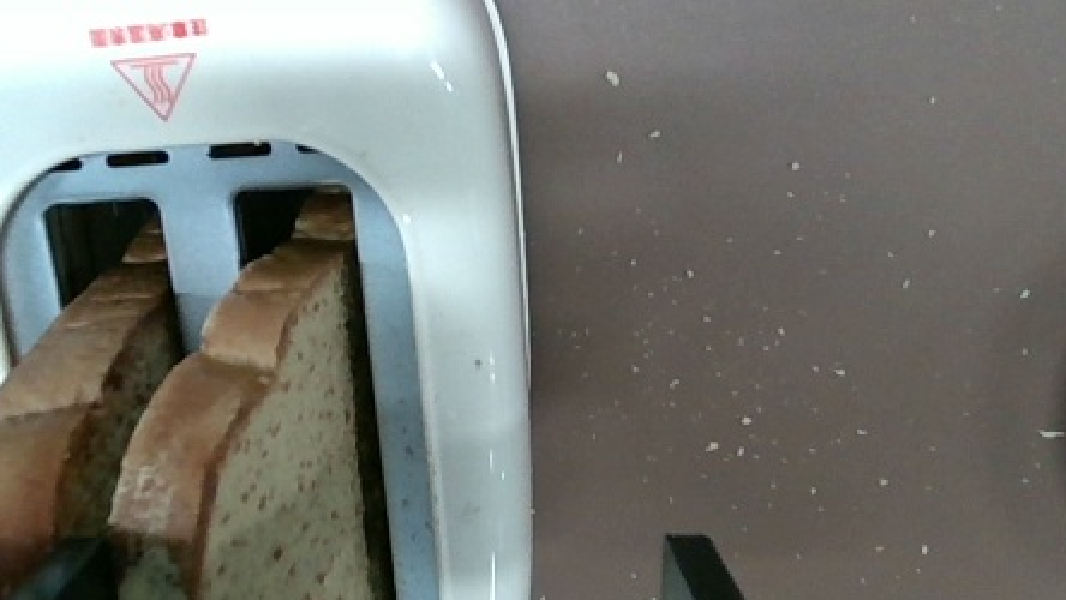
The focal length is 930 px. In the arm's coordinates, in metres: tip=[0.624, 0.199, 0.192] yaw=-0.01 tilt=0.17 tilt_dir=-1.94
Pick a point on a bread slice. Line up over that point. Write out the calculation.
Bread slice: at (253, 598)
Going straight down, the gripper lands at: (413, 443)
Offset right in the picture ≈ -0.020 m
Offset up in the picture ≈ 0.003 m
Picture right, in the arm's axes = (cos(yaw), sin(yaw)) = (cos(-0.01), sin(-0.01)) = (1.000, -0.010)
Picture up, in the arm's axes = (-sin(yaw), cos(yaw)) = (0.010, 1.000)
Move = offset right * picture right + offset up * picture up = -0.020 * (1.000, -0.010) + 0.003 * (0.010, 1.000) = (-0.020, 0.003) m
Target = tip + move = (0.624, 0.199) + (-0.020, 0.003) = (0.604, 0.202) m
Distance to move = sqrt((-0.020)^2 + 0.003^2) = 0.02022 m
Lined up already (within 0.02 m)? 0.02022 >= 0.02, so no
